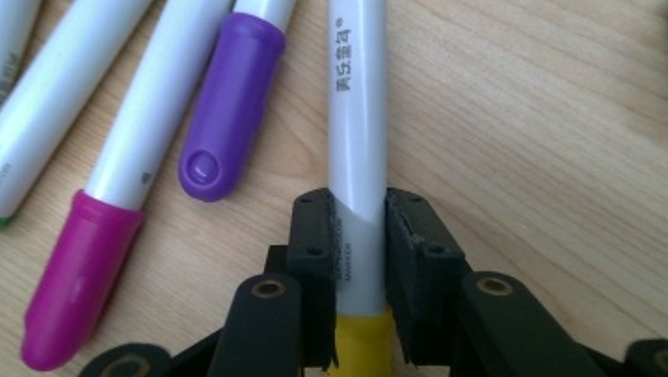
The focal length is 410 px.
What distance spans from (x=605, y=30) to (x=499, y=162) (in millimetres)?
47

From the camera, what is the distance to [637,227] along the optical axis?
110 millimetres

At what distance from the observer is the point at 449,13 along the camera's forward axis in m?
0.11

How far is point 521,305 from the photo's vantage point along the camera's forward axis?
2.45 inches

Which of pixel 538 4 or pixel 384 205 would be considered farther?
pixel 538 4

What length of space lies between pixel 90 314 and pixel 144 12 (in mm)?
82

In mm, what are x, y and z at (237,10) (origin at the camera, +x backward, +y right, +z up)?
(-101, -24, 45)

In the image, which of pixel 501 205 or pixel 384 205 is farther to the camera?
pixel 501 205

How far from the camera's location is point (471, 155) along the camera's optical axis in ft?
0.37

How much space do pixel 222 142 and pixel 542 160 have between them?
85 millimetres

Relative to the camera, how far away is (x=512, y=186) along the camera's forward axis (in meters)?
0.11

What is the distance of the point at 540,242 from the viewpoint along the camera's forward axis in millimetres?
111

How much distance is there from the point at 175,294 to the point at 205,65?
6.4cm

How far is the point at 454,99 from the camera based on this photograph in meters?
0.11

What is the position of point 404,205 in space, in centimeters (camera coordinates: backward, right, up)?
(-8.2, 1.4, -0.3)

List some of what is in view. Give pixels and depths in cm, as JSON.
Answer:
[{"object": "yellow marker", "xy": [354, 110], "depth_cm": 8.4}]

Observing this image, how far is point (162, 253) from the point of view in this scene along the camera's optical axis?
112mm
